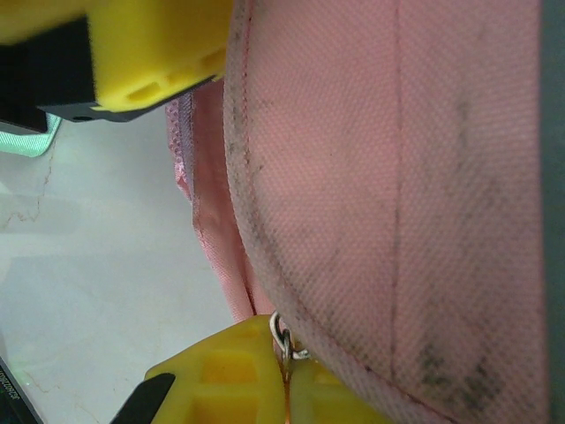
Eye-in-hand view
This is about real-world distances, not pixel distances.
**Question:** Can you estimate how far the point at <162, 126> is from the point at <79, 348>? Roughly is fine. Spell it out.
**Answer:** Twenty-one centimetres.

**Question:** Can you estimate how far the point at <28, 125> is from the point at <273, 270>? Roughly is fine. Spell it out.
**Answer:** Eight centimetres.

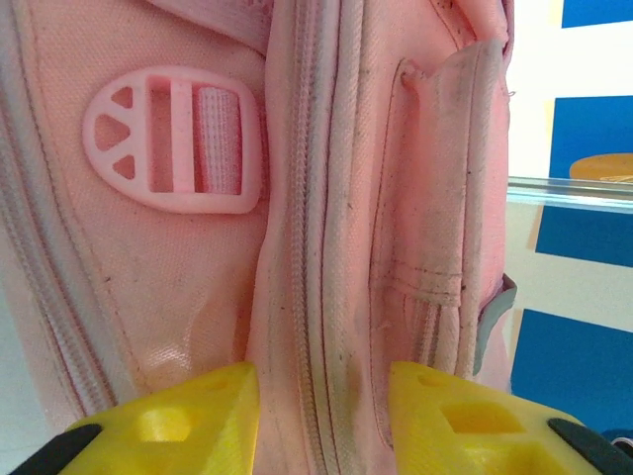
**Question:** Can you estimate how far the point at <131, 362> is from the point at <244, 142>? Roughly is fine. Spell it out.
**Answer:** Six centimetres.

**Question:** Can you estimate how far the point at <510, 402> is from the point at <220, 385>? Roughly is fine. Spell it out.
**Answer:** Six centimetres.

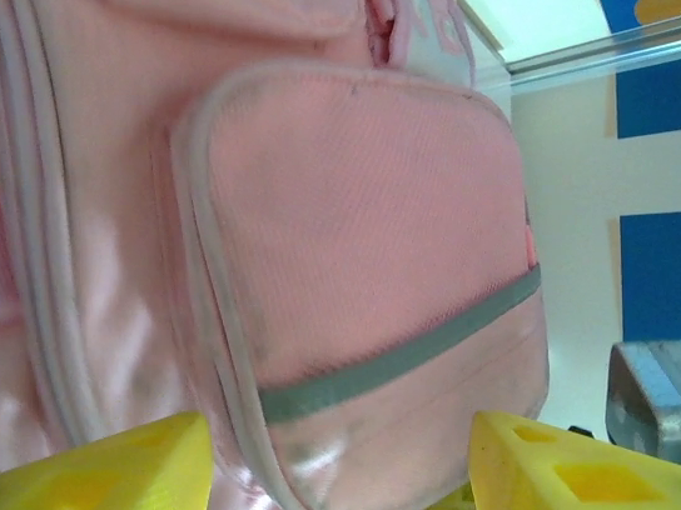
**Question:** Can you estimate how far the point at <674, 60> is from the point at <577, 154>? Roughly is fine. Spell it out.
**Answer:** Seventeen centimetres.

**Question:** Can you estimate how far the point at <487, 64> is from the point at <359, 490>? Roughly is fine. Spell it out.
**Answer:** Sixty-four centimetres.

